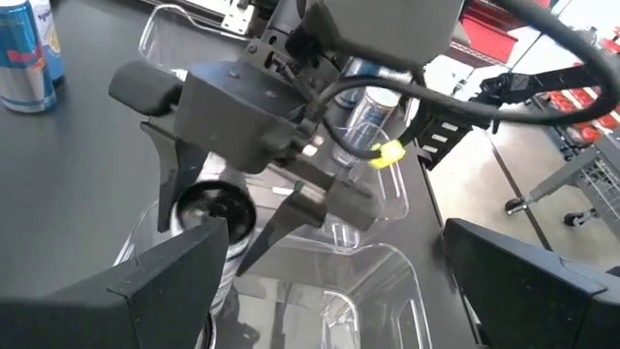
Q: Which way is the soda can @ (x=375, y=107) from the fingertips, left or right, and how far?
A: Should be 7.9 cm to the right.
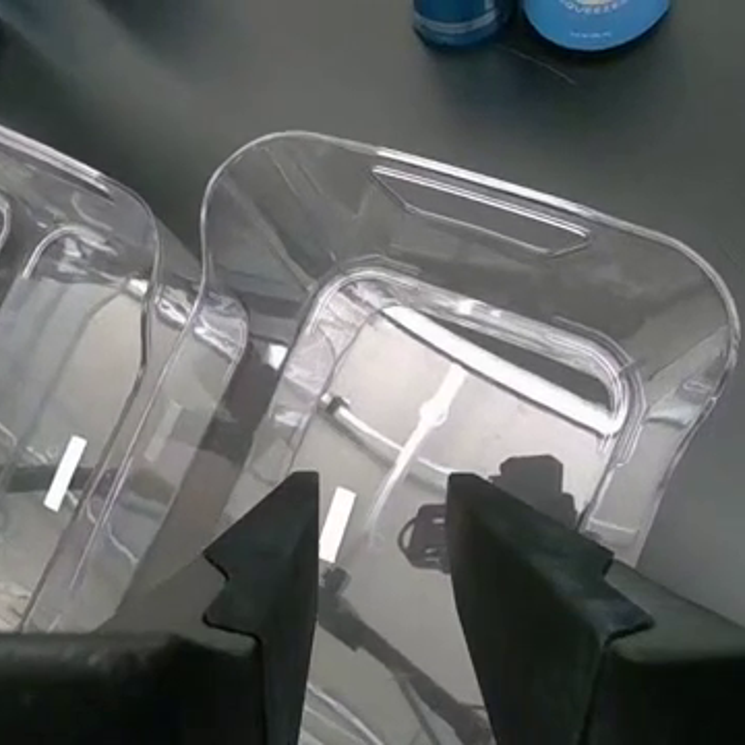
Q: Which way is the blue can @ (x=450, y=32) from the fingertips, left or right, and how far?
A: Should be 4.9 cm to the right.
